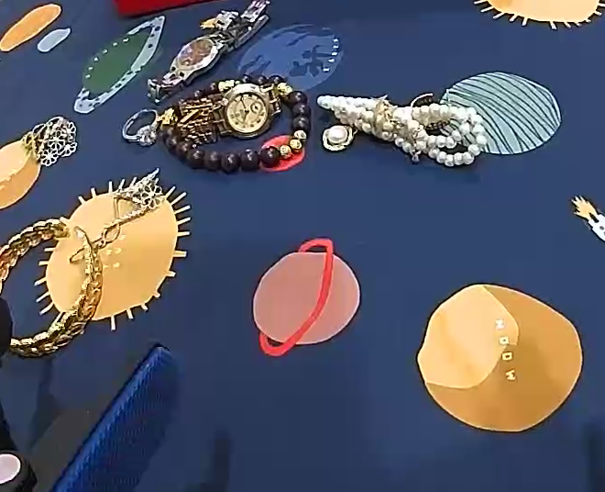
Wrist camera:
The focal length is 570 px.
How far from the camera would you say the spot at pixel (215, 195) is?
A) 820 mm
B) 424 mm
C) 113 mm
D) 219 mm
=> D
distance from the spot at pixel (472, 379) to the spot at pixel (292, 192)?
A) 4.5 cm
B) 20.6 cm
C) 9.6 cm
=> C
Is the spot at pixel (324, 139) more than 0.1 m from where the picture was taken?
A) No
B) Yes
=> B
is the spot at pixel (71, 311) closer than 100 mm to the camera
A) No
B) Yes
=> A
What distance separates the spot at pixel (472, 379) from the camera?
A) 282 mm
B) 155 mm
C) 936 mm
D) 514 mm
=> B
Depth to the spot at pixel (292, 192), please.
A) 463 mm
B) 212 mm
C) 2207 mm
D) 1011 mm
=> B
